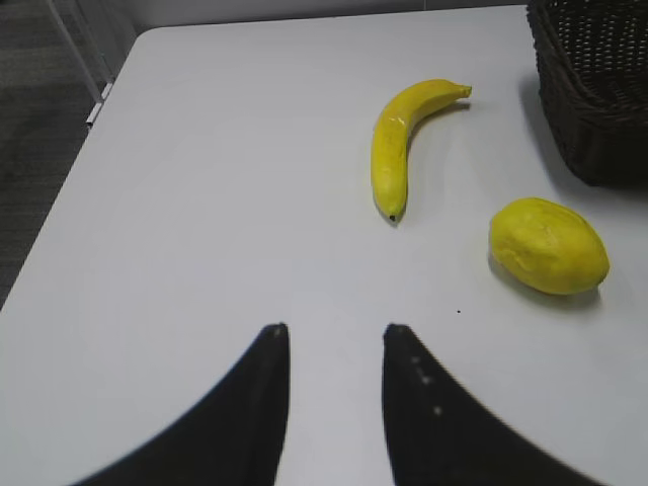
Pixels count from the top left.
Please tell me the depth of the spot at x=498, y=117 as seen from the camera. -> 47 centimeters
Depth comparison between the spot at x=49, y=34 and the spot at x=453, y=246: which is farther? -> The spot at x=49, y=34
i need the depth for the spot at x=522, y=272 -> 34 centimeters
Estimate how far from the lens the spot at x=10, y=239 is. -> 138 centimeters
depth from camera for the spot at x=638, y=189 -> 41 centimeters
